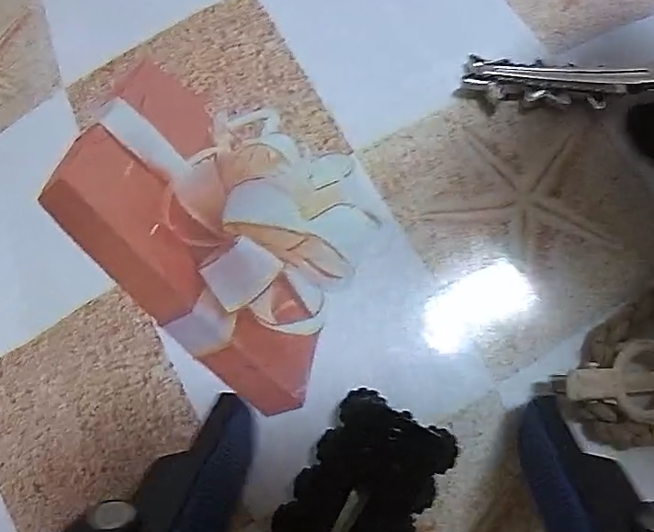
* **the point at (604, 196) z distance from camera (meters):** 0.131
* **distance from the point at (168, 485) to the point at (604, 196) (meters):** 0.120
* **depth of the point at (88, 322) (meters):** 0.135
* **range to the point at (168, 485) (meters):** 0.087
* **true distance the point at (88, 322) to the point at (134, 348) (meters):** 0.015
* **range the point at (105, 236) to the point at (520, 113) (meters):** 0.113
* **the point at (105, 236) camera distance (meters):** 0.141
